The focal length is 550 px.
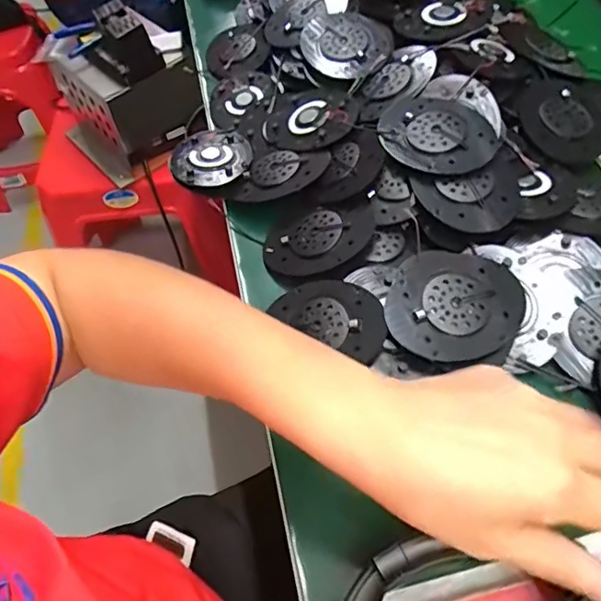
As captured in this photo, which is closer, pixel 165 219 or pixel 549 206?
pixel 549 206

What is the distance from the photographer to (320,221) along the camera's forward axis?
16.03 inches

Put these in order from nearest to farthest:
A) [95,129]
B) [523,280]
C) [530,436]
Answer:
1. [530,436]
2. [523,280]
3. [95,129]

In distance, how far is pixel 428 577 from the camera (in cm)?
30.2

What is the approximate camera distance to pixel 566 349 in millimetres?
353

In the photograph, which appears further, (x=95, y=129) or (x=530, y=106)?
(x=95, y=129)

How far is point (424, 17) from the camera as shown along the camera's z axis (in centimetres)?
48.6

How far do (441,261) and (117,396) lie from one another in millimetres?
528

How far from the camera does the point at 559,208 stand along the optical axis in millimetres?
392

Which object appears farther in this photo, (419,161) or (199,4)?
(199,4)

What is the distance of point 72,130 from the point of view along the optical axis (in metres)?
0.882

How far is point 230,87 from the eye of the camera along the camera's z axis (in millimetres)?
523

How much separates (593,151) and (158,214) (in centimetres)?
66.2

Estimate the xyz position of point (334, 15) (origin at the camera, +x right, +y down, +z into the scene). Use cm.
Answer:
(3.0, -25.8, 49.1)

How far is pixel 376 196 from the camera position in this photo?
41.1 centimetres

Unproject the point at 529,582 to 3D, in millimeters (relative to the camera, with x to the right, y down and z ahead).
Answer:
(116, 143, 294)

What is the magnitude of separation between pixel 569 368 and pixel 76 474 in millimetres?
641

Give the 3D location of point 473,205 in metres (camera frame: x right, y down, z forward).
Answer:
(0.119, -0.066, 0.390)

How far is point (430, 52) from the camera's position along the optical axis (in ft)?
1.500

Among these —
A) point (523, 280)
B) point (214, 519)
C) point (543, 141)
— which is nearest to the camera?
point (523, 280)

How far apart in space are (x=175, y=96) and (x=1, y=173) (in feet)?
2.646

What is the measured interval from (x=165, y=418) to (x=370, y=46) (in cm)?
54.8

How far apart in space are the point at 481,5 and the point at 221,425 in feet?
1.965
